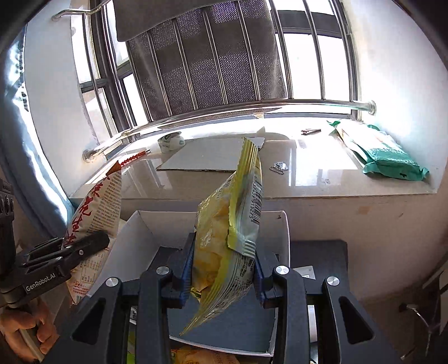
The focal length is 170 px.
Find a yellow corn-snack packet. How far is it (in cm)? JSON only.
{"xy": [227, 221], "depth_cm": 9.1}
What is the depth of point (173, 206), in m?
0.347
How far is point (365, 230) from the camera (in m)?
0.269
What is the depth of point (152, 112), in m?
0.708
